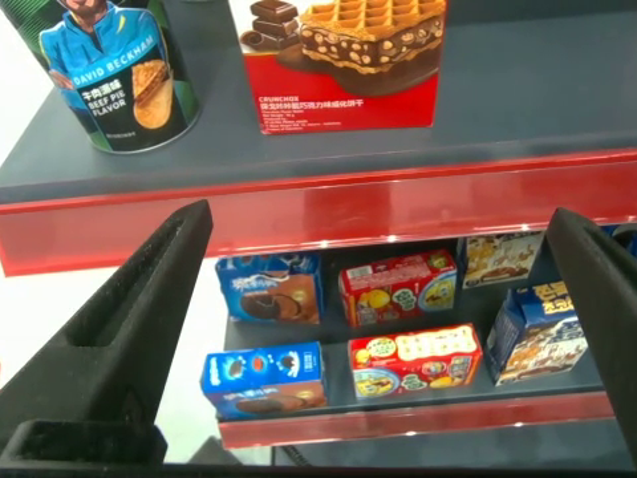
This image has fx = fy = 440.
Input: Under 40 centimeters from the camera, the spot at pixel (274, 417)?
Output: nope
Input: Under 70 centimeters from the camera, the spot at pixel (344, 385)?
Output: yep
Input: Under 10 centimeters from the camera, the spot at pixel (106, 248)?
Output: nope
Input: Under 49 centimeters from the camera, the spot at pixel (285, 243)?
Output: yep
